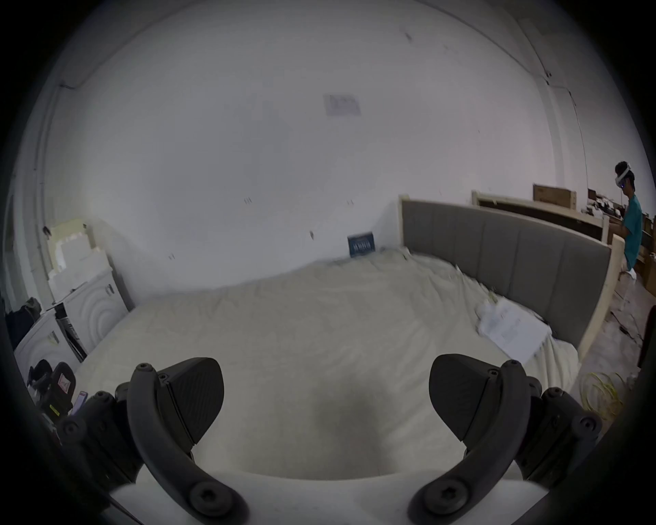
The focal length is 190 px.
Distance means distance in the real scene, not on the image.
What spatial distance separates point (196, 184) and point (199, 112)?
0.483 m

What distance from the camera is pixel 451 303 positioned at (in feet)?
1.915

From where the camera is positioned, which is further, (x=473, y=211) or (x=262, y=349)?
(x=473, y=211)

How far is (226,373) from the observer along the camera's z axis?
464 millimetres

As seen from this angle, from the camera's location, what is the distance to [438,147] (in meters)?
1.161

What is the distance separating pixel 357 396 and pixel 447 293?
49.4 cm

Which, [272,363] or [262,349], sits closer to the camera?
[272,363]

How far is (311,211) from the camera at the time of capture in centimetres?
115.9

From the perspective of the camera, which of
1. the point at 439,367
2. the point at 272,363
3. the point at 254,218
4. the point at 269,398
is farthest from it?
the point at 254,218

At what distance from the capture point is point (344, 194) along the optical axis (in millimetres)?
1162

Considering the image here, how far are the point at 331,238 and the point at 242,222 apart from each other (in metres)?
0.572

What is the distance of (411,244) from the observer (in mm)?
1112

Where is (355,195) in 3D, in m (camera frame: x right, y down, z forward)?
(0.169, -0.428, 1.177)

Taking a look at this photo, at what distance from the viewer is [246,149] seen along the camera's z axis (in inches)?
37.61

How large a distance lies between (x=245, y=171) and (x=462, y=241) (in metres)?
1.183

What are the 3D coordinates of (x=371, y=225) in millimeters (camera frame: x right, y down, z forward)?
(286, -248, 1262)

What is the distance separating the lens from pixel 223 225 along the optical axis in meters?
1.072

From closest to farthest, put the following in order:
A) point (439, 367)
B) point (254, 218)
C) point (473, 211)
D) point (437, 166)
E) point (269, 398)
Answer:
point (439, 367) < point (269, 398) < point (473, 211) < point (254, 218) < point (437, 166)

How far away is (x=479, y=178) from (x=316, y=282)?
5.597 feet

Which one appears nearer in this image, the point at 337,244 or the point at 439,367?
the point at 439,367

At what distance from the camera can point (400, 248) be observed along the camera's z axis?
113.9 cm

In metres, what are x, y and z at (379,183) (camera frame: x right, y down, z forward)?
(0.334, -0.520, 1.180)

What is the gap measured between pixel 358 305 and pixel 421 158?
3.822 feet
